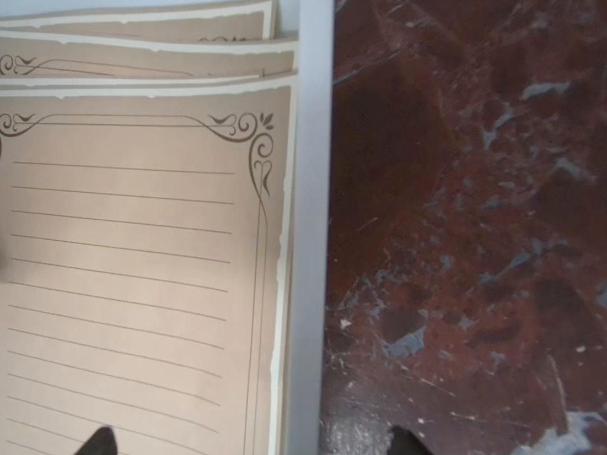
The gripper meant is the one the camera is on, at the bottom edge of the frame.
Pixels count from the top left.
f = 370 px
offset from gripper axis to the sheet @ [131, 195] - left by 0.058 m / up by 0.023 m
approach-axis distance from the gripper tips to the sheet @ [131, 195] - 0.102 m
